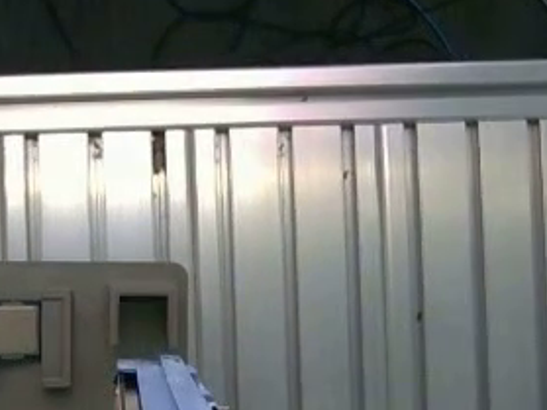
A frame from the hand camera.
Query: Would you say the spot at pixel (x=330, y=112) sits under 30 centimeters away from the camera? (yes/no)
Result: no
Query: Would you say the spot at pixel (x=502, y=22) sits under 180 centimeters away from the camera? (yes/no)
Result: yes
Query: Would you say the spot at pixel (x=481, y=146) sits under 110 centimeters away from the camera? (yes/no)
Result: yes
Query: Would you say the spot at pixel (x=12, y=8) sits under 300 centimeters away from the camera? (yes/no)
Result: yes
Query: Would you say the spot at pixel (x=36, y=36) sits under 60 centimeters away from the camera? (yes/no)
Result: no
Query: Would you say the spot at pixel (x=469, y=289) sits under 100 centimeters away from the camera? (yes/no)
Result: yes
